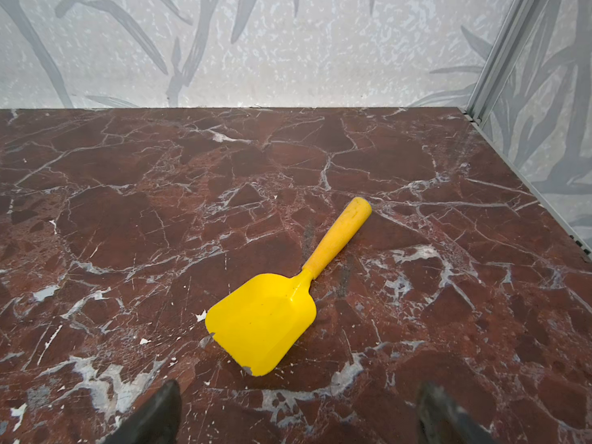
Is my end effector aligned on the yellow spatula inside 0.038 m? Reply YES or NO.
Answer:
NO.
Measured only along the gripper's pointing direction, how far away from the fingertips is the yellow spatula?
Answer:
Roughly 0.116 m.
